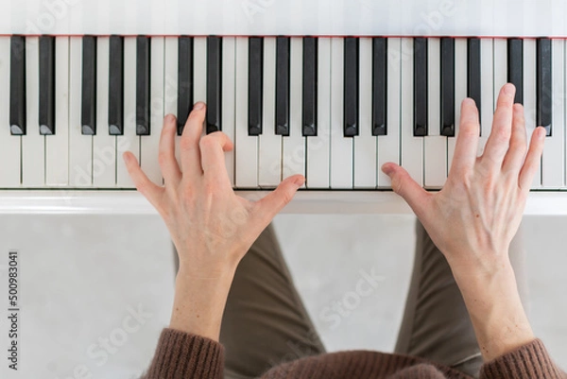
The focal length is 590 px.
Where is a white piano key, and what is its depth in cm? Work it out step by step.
Position in the image: (336, 123)
Opposite edges: (335, 38), (342, 187)
Size in the image = √((342 − 335)² + (187 − 38)²) = 149 px
Real size ≈ 14.8 cm
Distance from the camera = focal length × real size / size in the image = 590 × 14.8 / 149 = 58.6 cm
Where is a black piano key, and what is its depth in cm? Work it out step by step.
Position in the image: (17, 85)
Opposite edges: (17, 36), (17, 134)
Size in the image = 134 − 36 = 98 px
Real size ≈ 9.6 cm
Distance from the camera = focal length × real size / size in the image = 590 × 9.6 / 98 = 57.8 cm
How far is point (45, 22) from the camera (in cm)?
57.2
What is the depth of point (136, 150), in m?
0.591
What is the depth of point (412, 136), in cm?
58.6
